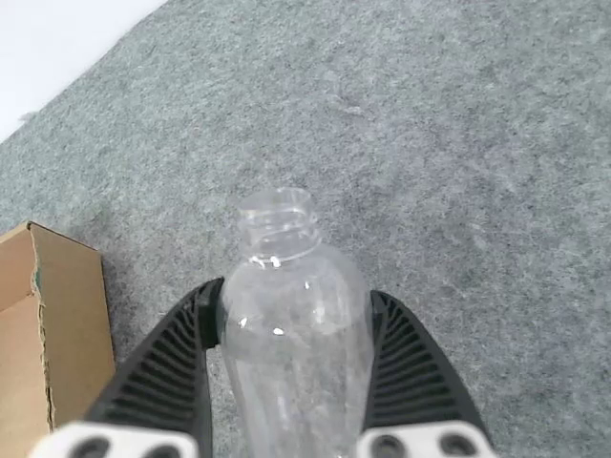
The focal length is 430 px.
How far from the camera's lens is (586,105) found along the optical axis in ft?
0.72

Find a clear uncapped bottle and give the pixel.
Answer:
[292,324]

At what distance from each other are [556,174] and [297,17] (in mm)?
211

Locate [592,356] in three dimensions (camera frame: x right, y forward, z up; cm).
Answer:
(11.5, 17.9, -5.3)

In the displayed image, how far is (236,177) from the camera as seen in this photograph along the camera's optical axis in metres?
0.28

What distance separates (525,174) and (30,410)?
0.32 m

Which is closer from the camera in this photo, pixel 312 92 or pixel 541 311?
pixel 541 311

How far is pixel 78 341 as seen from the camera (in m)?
0.23

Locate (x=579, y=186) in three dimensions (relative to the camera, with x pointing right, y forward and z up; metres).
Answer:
(0.127, 0.206, 0.021)

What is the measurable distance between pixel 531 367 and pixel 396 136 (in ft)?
0.45

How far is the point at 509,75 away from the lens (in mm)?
241

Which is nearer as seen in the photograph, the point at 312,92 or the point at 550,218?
the point at 550,218

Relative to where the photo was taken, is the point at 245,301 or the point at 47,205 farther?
the point at 47,205

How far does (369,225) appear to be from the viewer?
235 millimetres

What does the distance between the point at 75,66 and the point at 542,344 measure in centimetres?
40.6

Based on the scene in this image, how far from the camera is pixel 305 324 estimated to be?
5.15 inches

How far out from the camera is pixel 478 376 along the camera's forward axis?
190 mm

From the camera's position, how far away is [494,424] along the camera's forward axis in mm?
182

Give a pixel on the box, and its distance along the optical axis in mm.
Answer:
(47, 324), 216 mm
